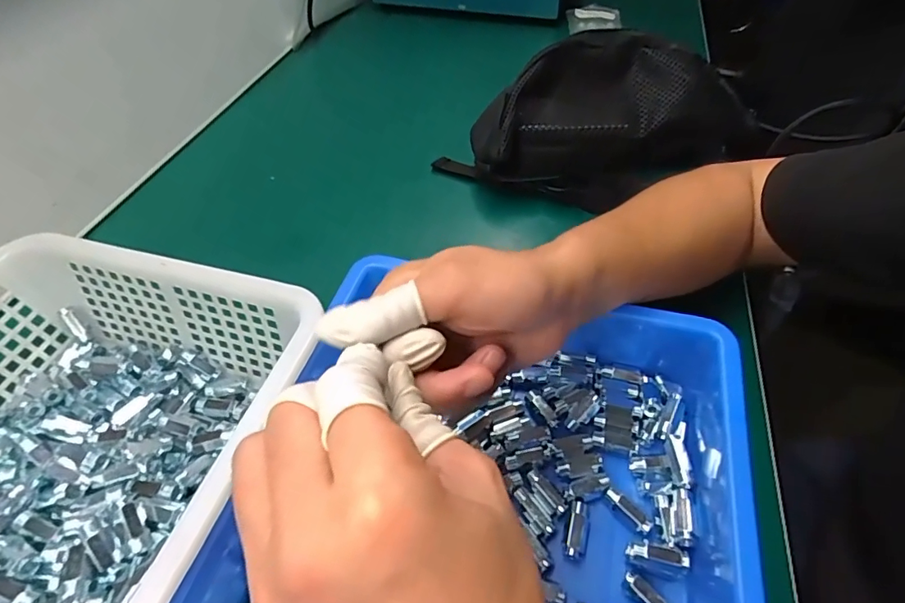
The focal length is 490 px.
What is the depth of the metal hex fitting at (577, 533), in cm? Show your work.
Edges: (580, 499), (573, 559)
Real size: about 3.3 cm
Size in the image = sqrt((580 - 573)^2 + (559 - 499)^2) = 60 px
Distance from the camera = focal length * real size / size in the image = 490 * 3.3 / 60 = 26.9 cm
